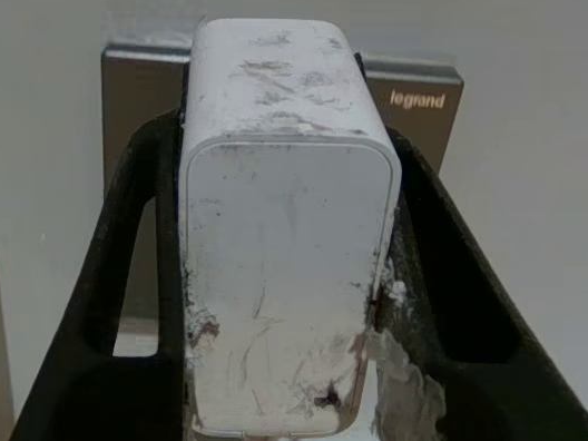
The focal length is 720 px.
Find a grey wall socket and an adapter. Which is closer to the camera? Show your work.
Grey wall socket: at (424, 96), depth ≈ 18.8 cm
Adapter: at (285, 241), depth ≈ 10.3 cm
Comparison: 10.3 < 18.8
Closer to the camera: adapter
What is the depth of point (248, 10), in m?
0.188
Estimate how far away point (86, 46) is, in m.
0.195
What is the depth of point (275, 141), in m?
0.096
